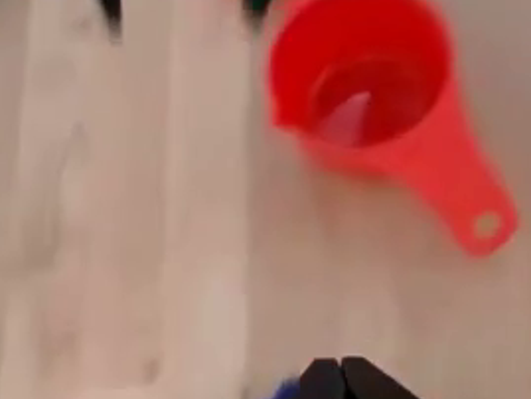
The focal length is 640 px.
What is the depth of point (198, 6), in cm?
37.2
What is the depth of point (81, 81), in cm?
37.8
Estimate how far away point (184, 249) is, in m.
0.34
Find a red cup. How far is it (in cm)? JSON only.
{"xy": [366, 91], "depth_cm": 33.5}
